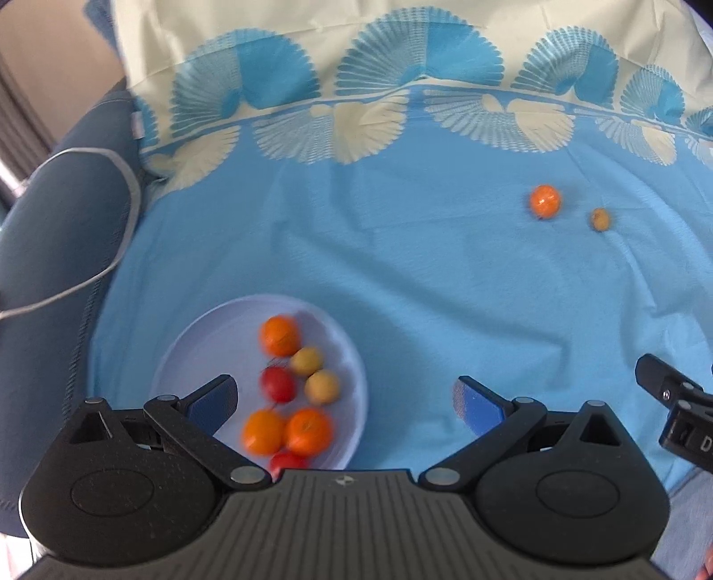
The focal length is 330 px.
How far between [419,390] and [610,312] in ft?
0.699

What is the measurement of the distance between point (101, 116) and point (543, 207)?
25.60 inches

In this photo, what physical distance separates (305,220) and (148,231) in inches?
9.33

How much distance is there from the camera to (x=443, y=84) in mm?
402

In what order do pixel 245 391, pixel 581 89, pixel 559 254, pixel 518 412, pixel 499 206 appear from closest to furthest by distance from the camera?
pixel 518 412, pixel 245 391, pixel 559 254, pixel 499 206, pixel 581 89

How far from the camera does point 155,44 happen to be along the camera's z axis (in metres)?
0.331

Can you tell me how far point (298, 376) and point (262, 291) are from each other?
3.94 inches

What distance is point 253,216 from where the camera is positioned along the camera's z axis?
37.7 cm

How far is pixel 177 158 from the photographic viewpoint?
1.539 feet

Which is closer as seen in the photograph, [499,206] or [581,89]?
[499,206]

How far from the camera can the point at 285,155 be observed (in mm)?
422

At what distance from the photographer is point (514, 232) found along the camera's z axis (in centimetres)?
32.1

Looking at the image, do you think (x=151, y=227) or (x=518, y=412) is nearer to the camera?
(x=518, y=412)

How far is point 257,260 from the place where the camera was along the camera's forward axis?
0.342m

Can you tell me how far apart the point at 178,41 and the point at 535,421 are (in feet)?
1.932

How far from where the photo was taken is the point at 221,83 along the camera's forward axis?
1.359 feet

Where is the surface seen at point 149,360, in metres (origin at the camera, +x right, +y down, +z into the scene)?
(-0.212, 0.066, 0.305)

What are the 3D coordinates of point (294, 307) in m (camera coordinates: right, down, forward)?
(-0.047, 0.008, 0.290)

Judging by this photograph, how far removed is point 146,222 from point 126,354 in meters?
0.204

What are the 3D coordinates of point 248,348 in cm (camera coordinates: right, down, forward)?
(-9.0, 4.5, 29.1)

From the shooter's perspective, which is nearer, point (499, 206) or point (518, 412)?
point (518, 412)

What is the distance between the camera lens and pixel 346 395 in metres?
0.256

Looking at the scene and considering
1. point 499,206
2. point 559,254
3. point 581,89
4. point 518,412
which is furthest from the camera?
point 581,89
